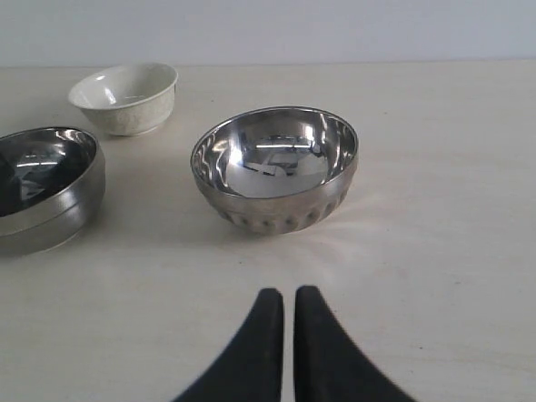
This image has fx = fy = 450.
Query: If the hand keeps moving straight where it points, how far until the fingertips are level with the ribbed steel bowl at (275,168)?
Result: 26.6 centimeters
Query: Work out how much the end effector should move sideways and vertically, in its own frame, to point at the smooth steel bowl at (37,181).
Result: Left by 22.9 centimeters, then down by 5.8 centimeters
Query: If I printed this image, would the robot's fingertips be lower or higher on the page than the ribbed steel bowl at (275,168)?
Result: Lower
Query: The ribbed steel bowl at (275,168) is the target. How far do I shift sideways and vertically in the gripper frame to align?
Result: Left by 0.8 centimeters, then down by 3.7 centimeters
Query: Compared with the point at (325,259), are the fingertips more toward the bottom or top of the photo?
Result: Bottom
